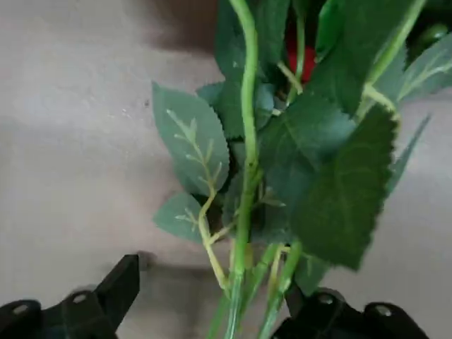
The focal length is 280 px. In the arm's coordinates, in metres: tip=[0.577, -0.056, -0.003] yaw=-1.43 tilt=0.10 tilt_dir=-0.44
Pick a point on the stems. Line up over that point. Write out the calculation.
Stems: at (243, 212)
Spot straight below the gripper: (212, 262)
Gap right in the picture ≈ 0.013 m
Gap up in the picture ≈ 0.037 m
Picture right, in the arm's axes = (cos(yaw), sin(yaw)) = (cos(-1.43), sin(-1.43)) = (0.140, -0.990)
Picture up, in the arm's axes = (-sin(yaw), cos(yaw)) = (0.990, 0.140)
Move = gap right · picture right + gap up · picture up = 0.013 · (0.140, -0.990) + 0.037 · (0.990, 0.140) = (0.038, -0.008) m
New position = tip + move = (0.577, -0.056) + (0.038, -0.008) = (0.615, -0.064) m
Length of the move = √(0.038² + (-0.008)²) = 0.039 m
Already lined up (within 0.02 m)? 0.039 ≥ 0.02, so no
